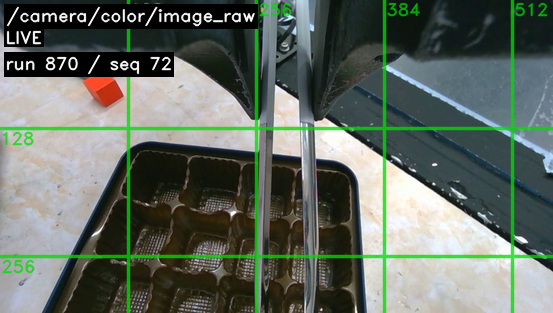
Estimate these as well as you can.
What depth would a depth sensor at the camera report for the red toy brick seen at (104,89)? around 30.8 cm
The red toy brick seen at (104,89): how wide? around 3.1 cm
